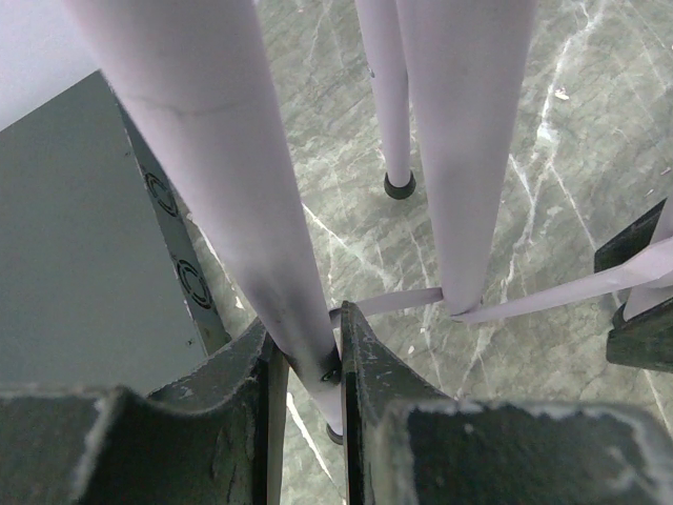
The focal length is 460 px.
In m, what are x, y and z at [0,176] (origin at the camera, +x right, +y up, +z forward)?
(-0.264, 0.060, 0.354)

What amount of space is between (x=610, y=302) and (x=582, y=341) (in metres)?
0.027

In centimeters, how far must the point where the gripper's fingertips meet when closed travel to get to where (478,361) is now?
14.5

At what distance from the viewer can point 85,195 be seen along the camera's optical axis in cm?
32.3

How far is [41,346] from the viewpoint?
0.286 m

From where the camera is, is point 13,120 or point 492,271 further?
point 13,120

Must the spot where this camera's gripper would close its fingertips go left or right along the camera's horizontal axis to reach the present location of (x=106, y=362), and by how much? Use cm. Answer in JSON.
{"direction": "left", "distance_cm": 13.2}

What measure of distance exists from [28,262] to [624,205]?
39.0 cm

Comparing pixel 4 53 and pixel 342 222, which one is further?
pixel 4 53

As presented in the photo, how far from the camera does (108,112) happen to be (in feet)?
1.143

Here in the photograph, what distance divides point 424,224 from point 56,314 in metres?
0.246

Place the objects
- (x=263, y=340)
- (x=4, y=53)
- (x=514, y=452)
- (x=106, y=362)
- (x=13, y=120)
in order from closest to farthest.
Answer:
(x=514, y=452) → (x=263, y=340) → (x=106, y=362) → (x=4, y=53) → (x=13, y=120)

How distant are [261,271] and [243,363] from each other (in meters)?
0.025

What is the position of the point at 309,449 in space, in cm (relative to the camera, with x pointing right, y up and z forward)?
(-1.6, -11.5, 26.4)

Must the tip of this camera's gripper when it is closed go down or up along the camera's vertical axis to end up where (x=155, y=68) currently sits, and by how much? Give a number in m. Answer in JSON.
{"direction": "up", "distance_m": 0.036}

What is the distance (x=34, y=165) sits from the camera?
0.349 meters

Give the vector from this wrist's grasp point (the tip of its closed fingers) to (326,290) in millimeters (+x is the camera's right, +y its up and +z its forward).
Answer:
(-1, -7, 148)

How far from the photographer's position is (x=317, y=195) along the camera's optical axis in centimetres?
32.5

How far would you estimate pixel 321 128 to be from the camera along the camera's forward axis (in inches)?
13.58

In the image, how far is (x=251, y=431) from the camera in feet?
0.213

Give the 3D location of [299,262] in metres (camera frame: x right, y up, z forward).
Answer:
(-0.007, -0.002, 0.079)

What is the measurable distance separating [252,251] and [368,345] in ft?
0.139

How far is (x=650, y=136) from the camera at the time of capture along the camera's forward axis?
277 millimetres

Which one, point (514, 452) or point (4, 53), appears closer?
point (514, 452)

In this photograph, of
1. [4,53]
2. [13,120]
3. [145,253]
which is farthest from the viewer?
[13,120]

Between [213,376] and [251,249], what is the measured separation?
0.096 ft

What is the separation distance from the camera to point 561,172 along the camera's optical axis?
284 millimetres
